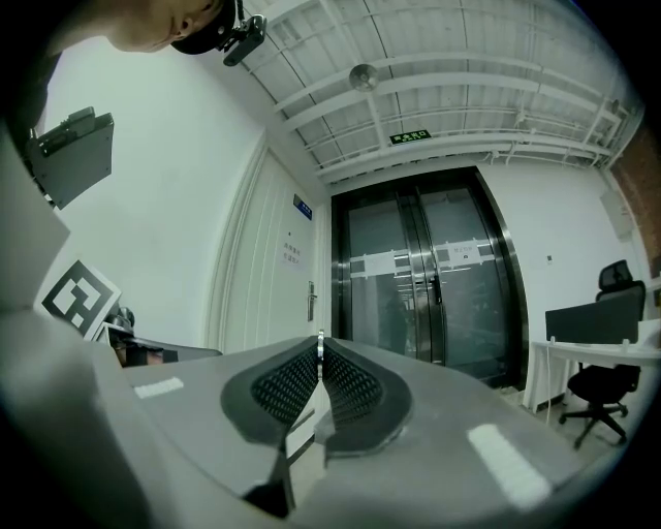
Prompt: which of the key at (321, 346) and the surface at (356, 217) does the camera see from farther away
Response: surface at (356, 217)

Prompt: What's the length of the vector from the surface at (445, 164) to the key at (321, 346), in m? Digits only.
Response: 2.280

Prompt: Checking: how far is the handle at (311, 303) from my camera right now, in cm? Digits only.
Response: 126.5

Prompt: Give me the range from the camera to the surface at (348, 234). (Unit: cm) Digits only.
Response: 185.3

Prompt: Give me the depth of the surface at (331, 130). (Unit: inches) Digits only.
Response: 52.2

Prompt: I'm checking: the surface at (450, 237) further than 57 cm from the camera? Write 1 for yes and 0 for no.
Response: 1

